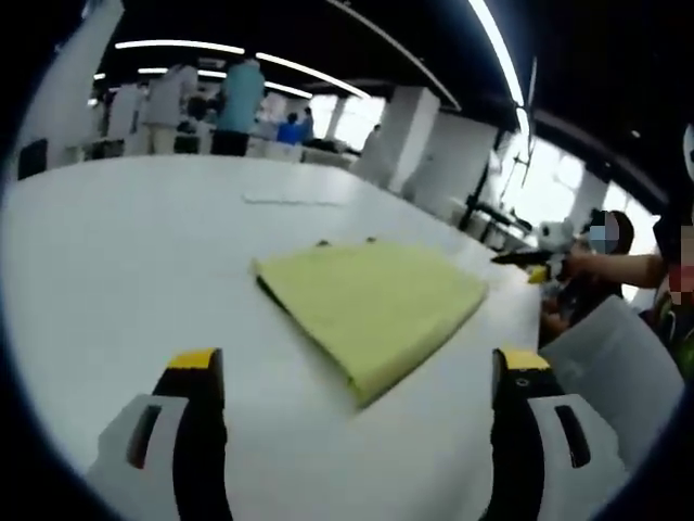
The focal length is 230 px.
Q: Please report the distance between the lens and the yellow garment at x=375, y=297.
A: 0.258m.
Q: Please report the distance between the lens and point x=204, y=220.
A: 0.303m.
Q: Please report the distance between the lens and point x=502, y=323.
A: 0.308m.
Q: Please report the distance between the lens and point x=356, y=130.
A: 4.905m.
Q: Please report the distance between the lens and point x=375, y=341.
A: 0.194m.
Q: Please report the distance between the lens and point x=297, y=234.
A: 0.364m.
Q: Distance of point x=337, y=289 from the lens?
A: 0.255m.
